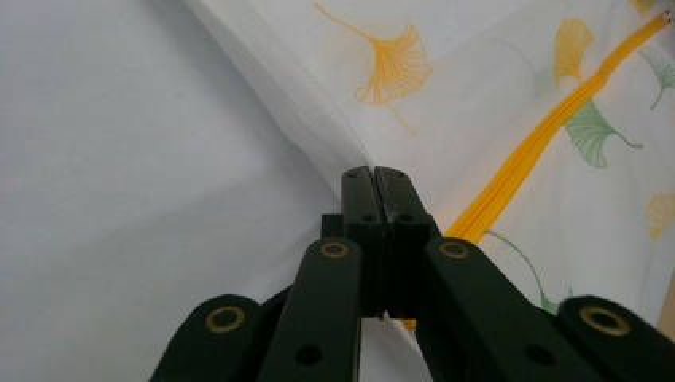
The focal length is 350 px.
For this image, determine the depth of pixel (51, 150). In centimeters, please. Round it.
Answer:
about 10 centimeters
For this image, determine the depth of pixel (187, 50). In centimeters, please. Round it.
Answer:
about 12 centimeters
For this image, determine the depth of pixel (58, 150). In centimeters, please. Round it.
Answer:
about 10 centimeters
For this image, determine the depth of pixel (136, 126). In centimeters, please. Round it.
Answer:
about 11 centimeters
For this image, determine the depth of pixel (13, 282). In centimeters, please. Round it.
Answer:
about 9 centimeters
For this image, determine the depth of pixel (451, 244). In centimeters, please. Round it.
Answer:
about 8 centimeters
